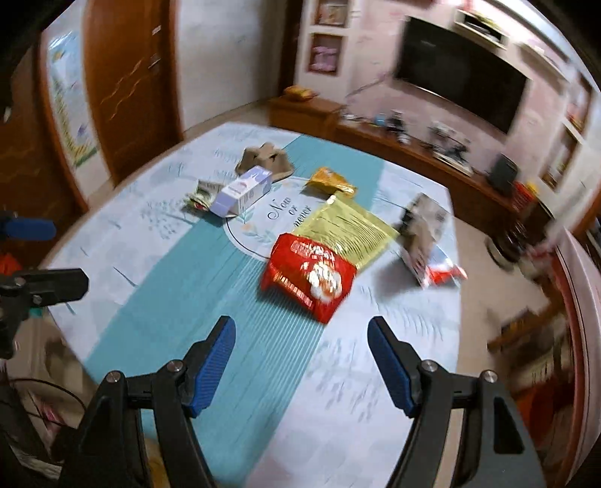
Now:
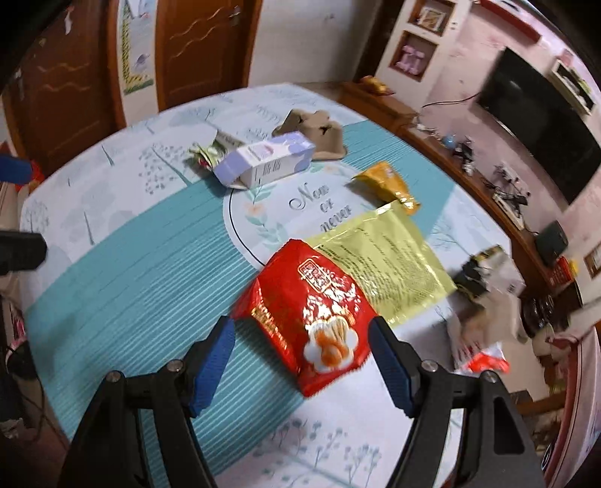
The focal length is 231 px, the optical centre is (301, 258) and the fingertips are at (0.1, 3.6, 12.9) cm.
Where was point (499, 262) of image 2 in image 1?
[425, 205]
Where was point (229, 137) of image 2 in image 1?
[209, 183]
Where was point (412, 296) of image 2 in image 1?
[368, 246]
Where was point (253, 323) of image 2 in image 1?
[276, 287]
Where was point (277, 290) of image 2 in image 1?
[284, 263]
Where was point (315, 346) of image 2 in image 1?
[317, 287]
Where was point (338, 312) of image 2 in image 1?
[323, 265]
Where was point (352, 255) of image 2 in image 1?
[320, 233]
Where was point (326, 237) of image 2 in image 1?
[300, 229]
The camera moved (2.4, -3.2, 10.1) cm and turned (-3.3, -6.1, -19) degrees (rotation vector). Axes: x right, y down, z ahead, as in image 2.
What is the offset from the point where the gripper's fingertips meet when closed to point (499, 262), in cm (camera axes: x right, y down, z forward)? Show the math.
In image 1: (425, 205)
Lens distortion: too large to triangulate
Depth ≈ 17.7 cm
Right of the camera ≈ 21.0 cm
Down from the camera ≈ 0.5 cm
From the fingertips = (right, down, depth) − fingertips = (21.0, 0.5, 17.7) − (0.1, 3.6, 12.9) = (20.9, -3.1, 4.8) cm
Between the fingers? no
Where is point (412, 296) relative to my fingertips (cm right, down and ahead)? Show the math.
In image 1: (368, 246)
Lens distortion: too large to triangulate
Depth ≈ 18.3 cm
Right of the camera ≈ 9.8 cm
Down from the camera ≈ 3.3 cm
From the fingertips = (right, down, depth) − fingertips = (9.8, 3.3, 18.3) − (0.1, 3.6, 12.9) = (9.7, -0.3, 5.4) cm
Between the fingers? no
